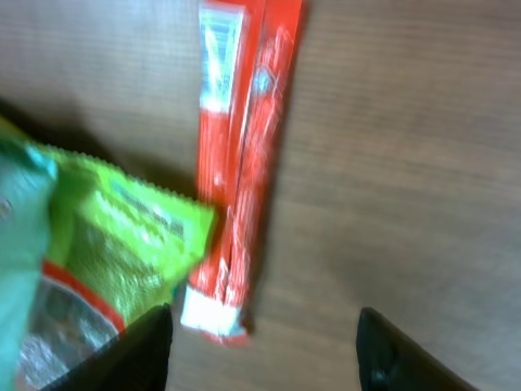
Along the approach vector, what's the offset from the TCP to the green packet at x=130, y=229?
Answer:
about 6.2 centimeters
Left or right of the claw is the green packet at x=130, y=229?
Answer:
left
